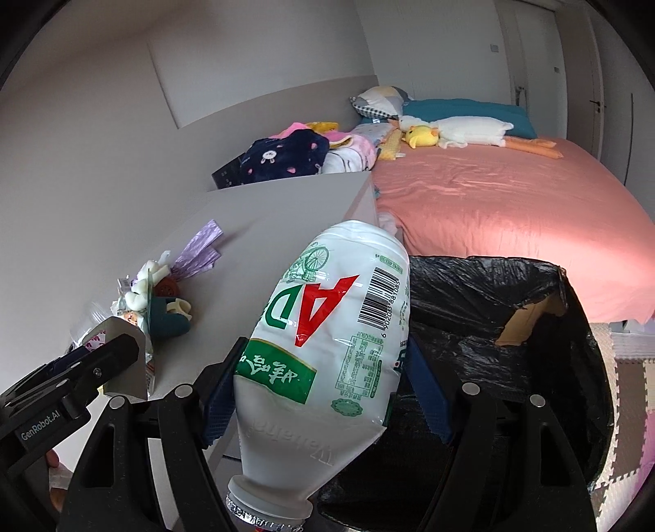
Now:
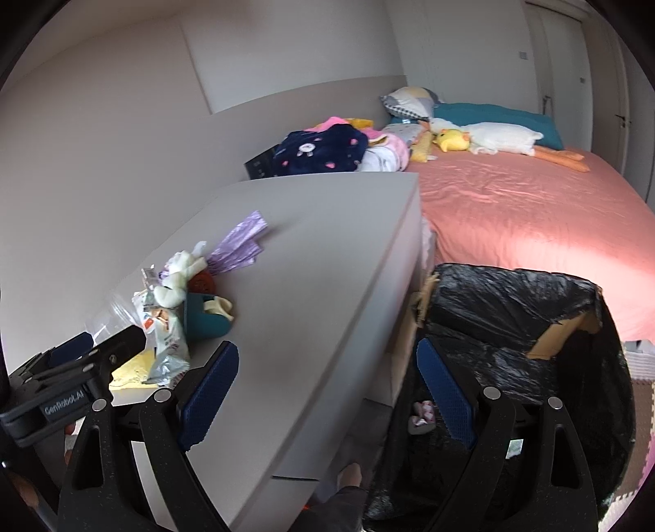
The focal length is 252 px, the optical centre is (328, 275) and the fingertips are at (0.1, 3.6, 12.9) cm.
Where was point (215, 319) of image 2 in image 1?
[175, 318]
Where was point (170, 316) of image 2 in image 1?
[139, 317]
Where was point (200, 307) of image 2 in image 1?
[163, 308]
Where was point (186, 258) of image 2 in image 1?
[152, 266]
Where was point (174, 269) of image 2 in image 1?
[141, 276]
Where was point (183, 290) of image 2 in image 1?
[148, 294]
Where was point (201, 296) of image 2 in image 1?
[164, 299]
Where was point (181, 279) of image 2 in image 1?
[147, 285]
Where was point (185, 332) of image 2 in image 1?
[149, 330]
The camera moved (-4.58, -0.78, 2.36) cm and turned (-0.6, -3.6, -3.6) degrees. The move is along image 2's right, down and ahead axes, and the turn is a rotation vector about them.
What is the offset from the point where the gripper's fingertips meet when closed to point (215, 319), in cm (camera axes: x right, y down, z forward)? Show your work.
Match in image 1: (175, 318)
Lens distortion: too large to triangulate
Depth ≈ 22.8 cm
Right of the camera ≈ -11.1 cm
Down from the camera ≈ 4.3 cm
Offset = (right, down, depth) - fingertips = (-11.1, 4.3, 22.8) - (0.1, 3.6, 12.9) = (-11.2, 0.7, 9.9) cm
Is that point where the fingertips would close? no
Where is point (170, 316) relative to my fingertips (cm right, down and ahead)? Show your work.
Match in image 1: (139, 317)
Lens distortion: too large to triangulate
Depth ≈ 21.1 cm
Right of the camera ≈ -15.5 cm
Down from the camera ≈ 4.0 cm
Offset = (right, down, depth) - fingertips = (-15.5, 4.0, 21.1) - (0.1, 3.6, 12.9) = (-15.6, 0.4, 8.2) cm
Is that point where the fingertips would close? no
